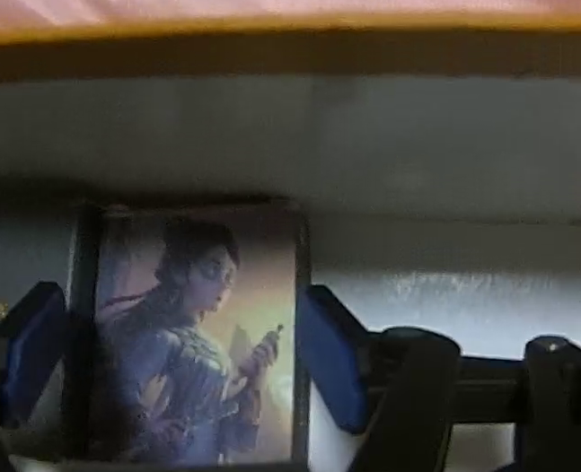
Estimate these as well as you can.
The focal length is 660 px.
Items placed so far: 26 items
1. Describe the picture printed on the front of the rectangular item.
It shows a dark-haired person in profile, holding up a small object against a glowing yellowish and purple background.
2. Tell me the distance from the viewpoint to pixel 285,46. Roughly is fine.
0.10 m
3. What's the length of the vector from pixel 201,119 to the point at pixel 196,43? Roughly is fine.
0.03 m
4. What distance separates pixel 285,46 from pixel 223,434? Roughly is fine.
0.11 m
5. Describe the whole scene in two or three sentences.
A dark-edged rectangular item with an illustration of a person on its front sits against a grey surface, between the dark gripper fingers with blue pads. A blurry orange-yellow edge with something pinkish above it runs across the top of the view. The lighting is dim, with a brighter patch on the grey surface to the right.
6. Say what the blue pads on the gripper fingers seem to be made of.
They look like rubber or plastic.
7. Work out how far pixel 201,119 is from the camera's viewpoint. Roughly is fine.
0.13 m
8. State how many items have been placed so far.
26 items
